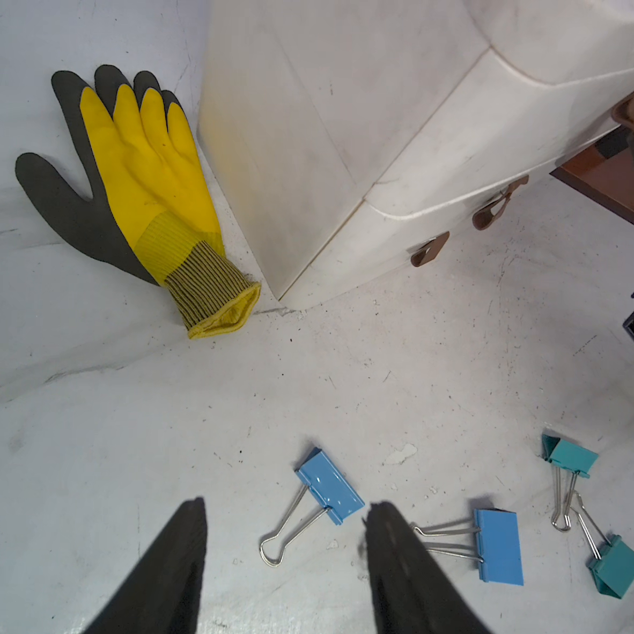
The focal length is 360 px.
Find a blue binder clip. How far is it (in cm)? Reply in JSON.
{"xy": [323, 481], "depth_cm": 27.8}
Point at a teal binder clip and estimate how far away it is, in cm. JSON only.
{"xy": [617, 564], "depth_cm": 34.3}
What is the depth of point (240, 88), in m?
0.231
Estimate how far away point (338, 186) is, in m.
0.190
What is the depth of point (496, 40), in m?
0.110
